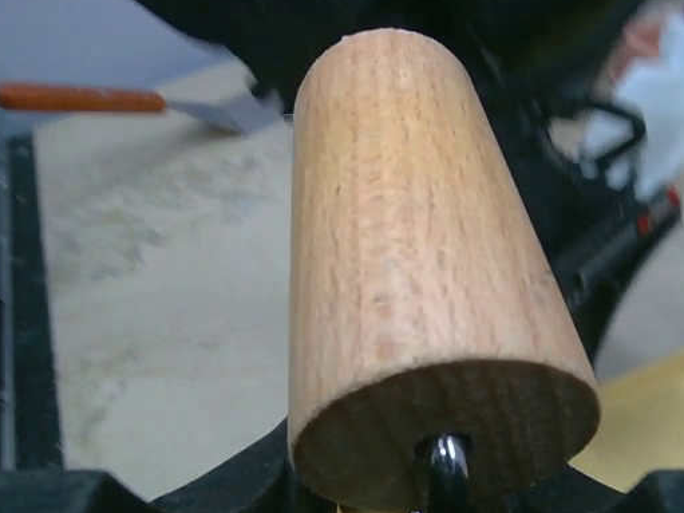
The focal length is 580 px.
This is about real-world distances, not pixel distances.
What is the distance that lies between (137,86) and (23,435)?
1.314 feet

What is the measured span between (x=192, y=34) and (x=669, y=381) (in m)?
0.28

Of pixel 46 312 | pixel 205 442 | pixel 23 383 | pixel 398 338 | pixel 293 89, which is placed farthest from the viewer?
pixel 46 312

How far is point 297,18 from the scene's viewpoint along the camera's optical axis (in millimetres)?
165

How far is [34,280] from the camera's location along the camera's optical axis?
0.44 meters

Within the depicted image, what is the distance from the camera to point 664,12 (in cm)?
52.6

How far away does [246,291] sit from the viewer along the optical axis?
0.39 m

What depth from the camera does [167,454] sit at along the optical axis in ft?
1.05

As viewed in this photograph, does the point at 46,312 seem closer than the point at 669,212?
No

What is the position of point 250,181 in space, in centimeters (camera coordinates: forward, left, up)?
(47.4, 7.1, 5.9)

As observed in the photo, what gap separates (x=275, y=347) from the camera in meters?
0.36

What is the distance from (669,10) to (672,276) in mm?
327

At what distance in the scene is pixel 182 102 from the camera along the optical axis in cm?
53.2

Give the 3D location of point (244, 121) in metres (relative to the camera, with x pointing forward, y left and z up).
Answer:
(0.532, 0.085, 0.119)

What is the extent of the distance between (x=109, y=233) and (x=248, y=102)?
0.590 feet

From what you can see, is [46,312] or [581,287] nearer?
[581,287]

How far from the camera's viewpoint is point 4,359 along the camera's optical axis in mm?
395
